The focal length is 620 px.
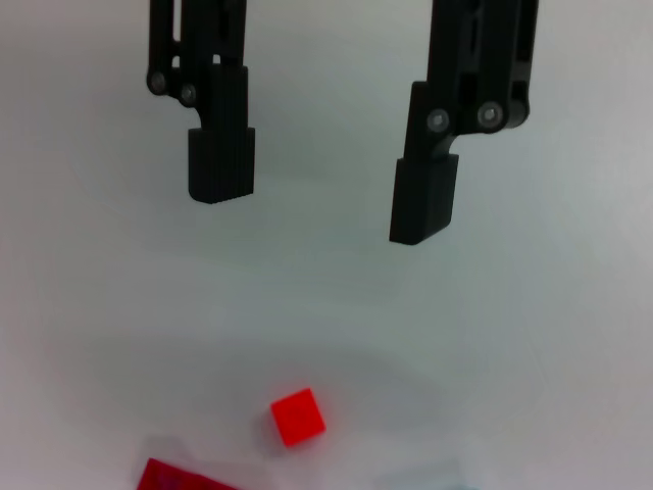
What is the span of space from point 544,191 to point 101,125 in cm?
18.5

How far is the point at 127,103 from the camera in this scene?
266 mm

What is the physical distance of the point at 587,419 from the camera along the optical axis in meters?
0.226

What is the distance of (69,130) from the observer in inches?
10.28

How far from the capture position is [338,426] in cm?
22.5

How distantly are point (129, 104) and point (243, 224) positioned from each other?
0.074m

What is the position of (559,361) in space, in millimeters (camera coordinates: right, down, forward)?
(89, 42, 233)

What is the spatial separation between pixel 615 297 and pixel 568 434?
0.056m

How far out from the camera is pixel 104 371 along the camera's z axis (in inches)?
9.07

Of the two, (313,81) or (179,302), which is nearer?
(179,302)

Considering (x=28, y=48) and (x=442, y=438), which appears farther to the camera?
(x=28, y=48)

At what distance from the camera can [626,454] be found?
0.729ft

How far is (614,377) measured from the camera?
231 millimetres

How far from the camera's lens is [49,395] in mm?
227

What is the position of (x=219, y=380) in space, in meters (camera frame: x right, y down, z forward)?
(-0.037, 0.048, 0.230)

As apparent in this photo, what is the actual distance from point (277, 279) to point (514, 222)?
98 mm

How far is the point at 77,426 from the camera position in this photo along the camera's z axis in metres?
0.224

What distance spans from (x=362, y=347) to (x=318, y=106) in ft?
0.344

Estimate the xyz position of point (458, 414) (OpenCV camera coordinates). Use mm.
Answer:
(50, 60, 227)

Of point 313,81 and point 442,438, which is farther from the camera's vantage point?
point 313,81

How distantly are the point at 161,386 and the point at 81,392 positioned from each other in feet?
0.095
